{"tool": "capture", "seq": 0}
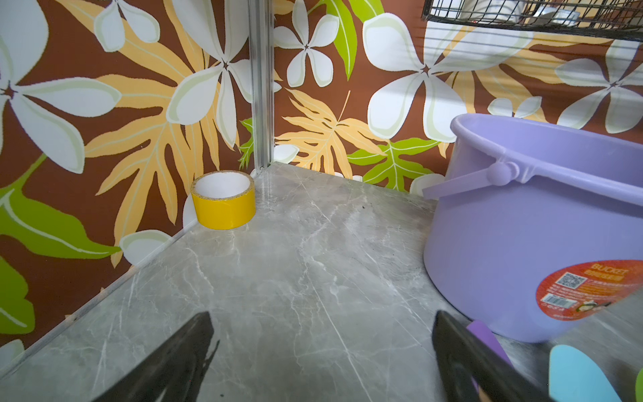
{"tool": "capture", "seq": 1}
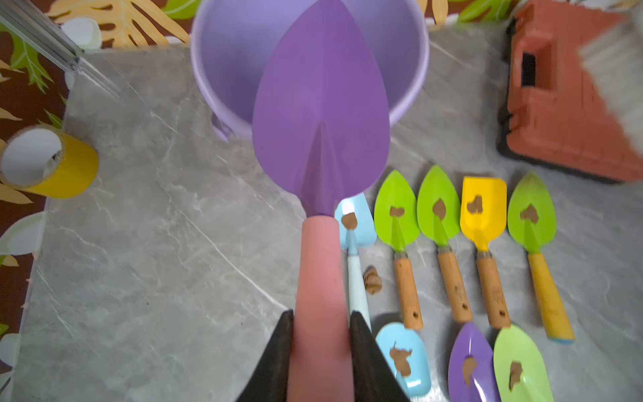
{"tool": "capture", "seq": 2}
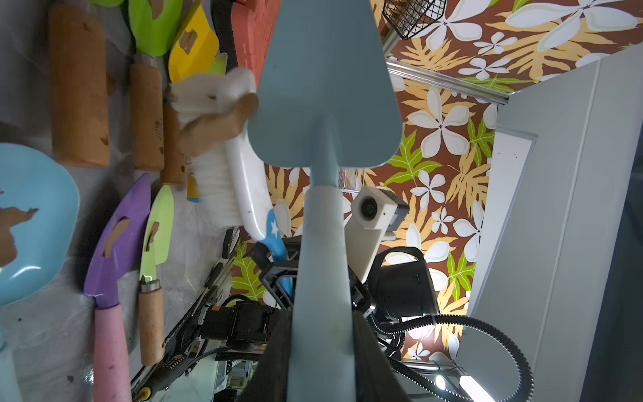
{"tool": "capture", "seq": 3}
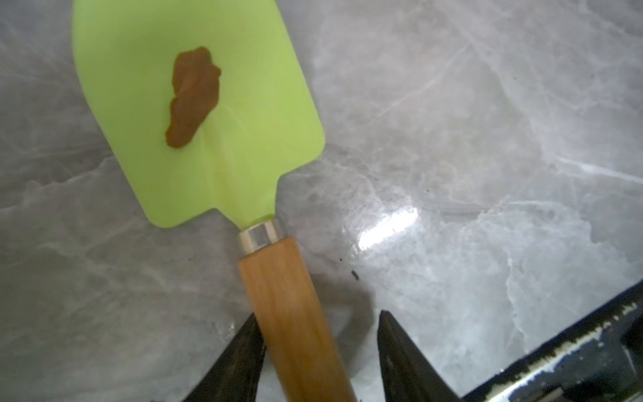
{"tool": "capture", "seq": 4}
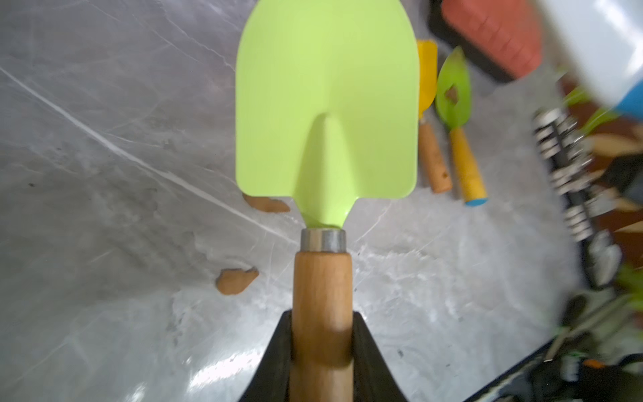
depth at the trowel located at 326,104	0.086 m
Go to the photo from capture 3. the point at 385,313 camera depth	0.091 m
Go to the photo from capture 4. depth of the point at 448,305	0.267 m
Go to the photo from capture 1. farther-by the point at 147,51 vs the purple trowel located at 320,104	0.299 m
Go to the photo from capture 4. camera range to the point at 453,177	0.301 m
